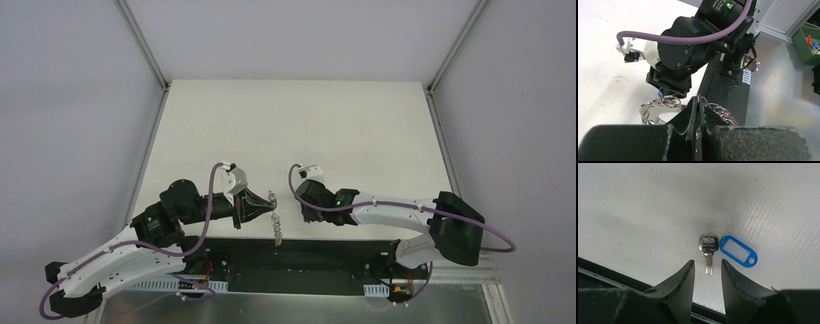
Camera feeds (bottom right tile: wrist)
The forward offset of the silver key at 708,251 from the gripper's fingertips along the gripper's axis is 2.5 cm.
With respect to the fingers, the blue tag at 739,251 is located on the right.
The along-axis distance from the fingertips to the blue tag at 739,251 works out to 2.6 cm.
